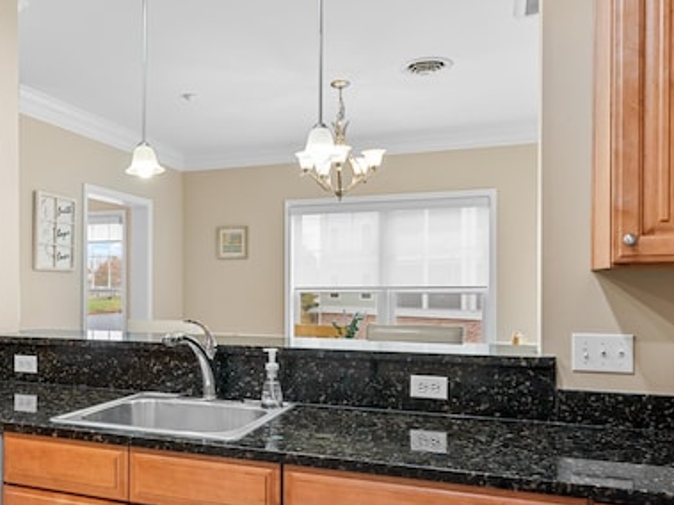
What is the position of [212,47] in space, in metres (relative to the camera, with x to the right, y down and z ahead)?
(-0.69, -1.12, 3.57)

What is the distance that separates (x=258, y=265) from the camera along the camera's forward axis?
20.2ft

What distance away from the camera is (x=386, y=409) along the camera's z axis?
7.02ft

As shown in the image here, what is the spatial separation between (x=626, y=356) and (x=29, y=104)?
383 centimetres

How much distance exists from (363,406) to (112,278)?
4.01 m

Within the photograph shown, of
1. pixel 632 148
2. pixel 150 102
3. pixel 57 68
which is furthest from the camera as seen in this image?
pixel 150 102

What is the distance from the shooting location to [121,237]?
5.71m

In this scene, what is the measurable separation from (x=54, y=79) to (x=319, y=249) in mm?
2858

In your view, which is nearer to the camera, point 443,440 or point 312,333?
point 443,440

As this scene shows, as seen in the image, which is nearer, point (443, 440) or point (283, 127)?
point (443, 440)

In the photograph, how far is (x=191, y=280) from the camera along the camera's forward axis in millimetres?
6288

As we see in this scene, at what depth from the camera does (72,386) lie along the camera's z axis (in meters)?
2.44

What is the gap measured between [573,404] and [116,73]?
10.4 feet

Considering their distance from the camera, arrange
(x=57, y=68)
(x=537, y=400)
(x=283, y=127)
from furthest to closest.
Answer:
(x=283, y=127) → (x=57, y=68) → (x=537, y=400)

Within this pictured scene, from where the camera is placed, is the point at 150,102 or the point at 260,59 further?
the point at 150,102

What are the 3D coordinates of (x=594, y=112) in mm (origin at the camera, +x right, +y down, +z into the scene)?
(722, -394, 2016)

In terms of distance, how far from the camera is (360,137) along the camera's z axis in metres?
5.81

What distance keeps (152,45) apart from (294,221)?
2.83 m

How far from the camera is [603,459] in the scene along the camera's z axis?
165 cm

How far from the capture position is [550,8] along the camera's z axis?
2.14 m

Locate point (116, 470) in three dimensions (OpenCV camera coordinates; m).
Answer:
(-0.61, 0.60, 1.72)

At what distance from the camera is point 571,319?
6.73 ft

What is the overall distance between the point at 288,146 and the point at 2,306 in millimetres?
3672
